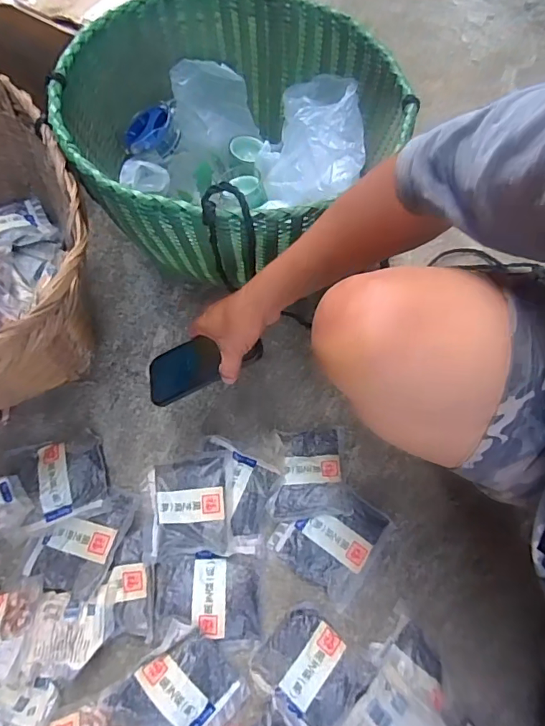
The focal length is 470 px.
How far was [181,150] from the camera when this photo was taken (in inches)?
30.83

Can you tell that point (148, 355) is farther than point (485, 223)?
Yes

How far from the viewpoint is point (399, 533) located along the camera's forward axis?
2.308 ft

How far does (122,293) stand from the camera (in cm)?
84.1

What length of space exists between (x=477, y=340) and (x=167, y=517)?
0.491 m

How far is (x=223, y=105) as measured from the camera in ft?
2.684

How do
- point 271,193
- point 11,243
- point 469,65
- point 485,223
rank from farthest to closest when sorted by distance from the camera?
point 469,65
point 271,193
point 11,243
point 485,223

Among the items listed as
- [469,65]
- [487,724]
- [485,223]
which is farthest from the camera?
[469,65]

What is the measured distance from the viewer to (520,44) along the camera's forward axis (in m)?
1.122

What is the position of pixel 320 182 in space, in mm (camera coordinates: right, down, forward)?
(76, -283, 717)

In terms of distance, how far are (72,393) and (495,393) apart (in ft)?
2.109

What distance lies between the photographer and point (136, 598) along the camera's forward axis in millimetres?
640

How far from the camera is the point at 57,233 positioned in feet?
2.472

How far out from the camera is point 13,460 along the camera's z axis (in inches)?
28.45

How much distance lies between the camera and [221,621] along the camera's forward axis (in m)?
0.649

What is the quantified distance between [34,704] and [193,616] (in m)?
0.209

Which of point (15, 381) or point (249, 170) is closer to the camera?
point (15, 381)

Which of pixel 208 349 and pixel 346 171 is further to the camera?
pixel 346 171

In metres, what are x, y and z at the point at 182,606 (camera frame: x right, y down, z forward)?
(-0.118, 0.320, 0.644)

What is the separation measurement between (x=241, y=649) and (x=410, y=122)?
0.728m

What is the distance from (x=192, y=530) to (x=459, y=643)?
395 mm

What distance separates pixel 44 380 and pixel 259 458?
1.071 feet

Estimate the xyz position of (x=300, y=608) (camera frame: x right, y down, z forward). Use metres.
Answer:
(0.040, 0.333, 0.659)
